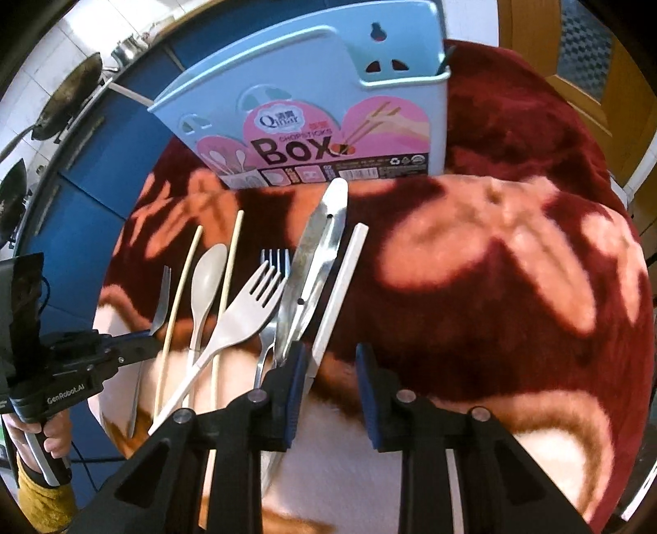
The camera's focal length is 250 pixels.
The surface at (426, 236) sits 131 mm from the camera.
The real-world distance between the surface at (289, 424) and the surface at (311, 461) is approximately 63 mm.
The range from the camera to the surface at (311, 461) is 110 mm.
Looking at the surface at (187, 248) and the surface at (472, 394), the camera sits closer to the surface at (472, 394).
From the viewpoint of this photo, the surface at (516, 178) is 140 mm away.
The vector from the surface at (267, 182) to the surface at (426, 236) has a length of 127 mm.
Judging by eye, the surface at (289, 424) is 71 mm from the camera.
distance from the surface at (472, 394) to the surface at (516, 178) is roughly 158 mm
